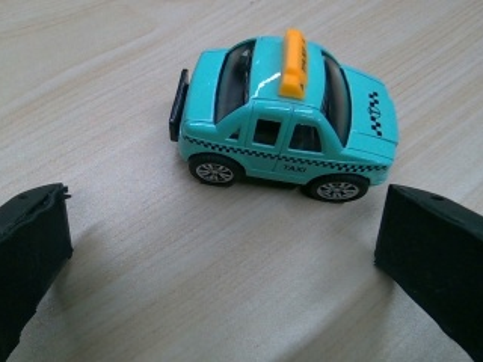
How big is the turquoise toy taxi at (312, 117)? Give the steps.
Actual span ≈ 6.7 cm
Edges: (175, 98), (398, 130)
Apparent span = sqrt((398 - 175)^2 + (130 - 98)^2) = 225 px
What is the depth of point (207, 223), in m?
0.103
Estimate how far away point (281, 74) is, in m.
0.087
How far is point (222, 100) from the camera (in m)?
0.095
